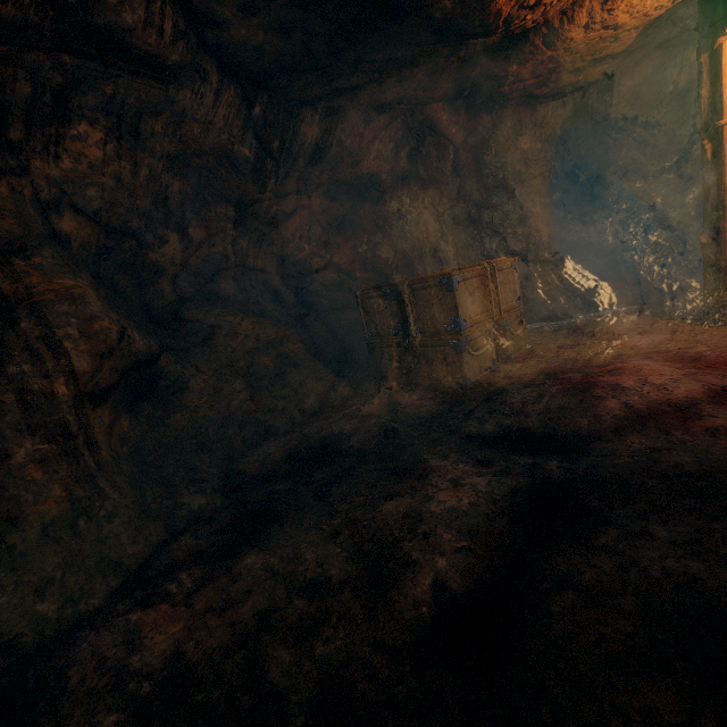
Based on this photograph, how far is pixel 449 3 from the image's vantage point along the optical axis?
3.96 meters

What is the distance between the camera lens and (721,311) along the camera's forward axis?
566 cm

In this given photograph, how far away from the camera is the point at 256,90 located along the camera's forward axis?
218 inches

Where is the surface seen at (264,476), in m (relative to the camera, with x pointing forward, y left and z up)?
(4.11, 1.12, -1.28)

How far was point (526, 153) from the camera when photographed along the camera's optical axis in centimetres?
869

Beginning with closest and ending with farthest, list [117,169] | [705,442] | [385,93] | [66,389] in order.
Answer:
[705,442] < [66,389] < [117,169] < [385,93]

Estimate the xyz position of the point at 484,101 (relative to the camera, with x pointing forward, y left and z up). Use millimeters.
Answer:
(8234, -2741, 5931)

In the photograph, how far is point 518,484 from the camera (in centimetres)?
285

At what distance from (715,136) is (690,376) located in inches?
155

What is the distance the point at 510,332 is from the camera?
20.4 feet

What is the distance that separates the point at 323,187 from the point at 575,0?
16.8 ft

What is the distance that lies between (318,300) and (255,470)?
5.49 meters

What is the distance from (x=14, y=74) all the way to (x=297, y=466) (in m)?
4.43

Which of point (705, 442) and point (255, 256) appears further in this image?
point (255, 256)

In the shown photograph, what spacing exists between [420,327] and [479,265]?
4.35ft

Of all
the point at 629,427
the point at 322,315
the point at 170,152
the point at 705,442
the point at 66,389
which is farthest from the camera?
the point at 322,315

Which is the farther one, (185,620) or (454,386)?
(454,386)

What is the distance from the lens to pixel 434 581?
6.89 ft

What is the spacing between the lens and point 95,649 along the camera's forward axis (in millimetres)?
2145

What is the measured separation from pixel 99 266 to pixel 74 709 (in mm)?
5026

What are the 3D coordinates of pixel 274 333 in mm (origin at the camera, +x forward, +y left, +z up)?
(6316, 1549, 523)

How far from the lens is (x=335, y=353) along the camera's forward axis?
8.18m

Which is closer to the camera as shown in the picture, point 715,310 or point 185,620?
point 185,620
